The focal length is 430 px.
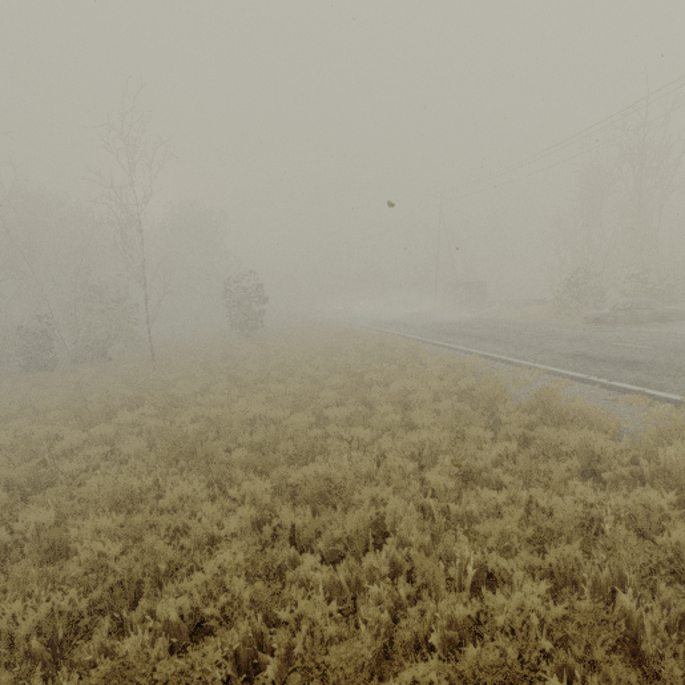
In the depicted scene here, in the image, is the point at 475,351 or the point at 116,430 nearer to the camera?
the point at 116,430

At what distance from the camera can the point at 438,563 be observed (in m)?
4.72

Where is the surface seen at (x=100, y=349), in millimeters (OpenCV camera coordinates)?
(-14083, 396, 26050)

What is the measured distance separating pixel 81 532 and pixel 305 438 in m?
3.55

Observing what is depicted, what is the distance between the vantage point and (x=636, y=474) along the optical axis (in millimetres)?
5826

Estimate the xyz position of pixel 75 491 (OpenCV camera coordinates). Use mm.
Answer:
(-4561, 2565, 7693)

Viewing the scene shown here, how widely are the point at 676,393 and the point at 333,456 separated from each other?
24.8 feet

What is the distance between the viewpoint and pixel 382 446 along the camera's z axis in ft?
26.0

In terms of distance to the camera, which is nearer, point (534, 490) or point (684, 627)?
point (684, 627)

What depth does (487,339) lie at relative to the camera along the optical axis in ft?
60.5

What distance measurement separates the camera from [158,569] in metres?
5.15

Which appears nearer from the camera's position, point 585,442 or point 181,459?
point 585,442

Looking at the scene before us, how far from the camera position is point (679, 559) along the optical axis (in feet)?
13.7

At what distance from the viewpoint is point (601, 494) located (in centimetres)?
534

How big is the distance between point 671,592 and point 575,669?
1479 millimetres

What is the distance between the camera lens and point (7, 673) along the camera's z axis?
381 cm

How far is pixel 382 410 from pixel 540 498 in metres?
4.87

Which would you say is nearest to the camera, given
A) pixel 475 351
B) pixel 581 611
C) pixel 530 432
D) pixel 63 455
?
pixel 581 611

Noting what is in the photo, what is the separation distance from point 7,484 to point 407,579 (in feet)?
25.3

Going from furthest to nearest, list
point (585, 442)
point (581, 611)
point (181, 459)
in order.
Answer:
point (181, 459) > point (585, 442) > point (581, 611)

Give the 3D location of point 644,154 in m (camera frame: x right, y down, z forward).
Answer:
(16.72, -10.34, 22.28)
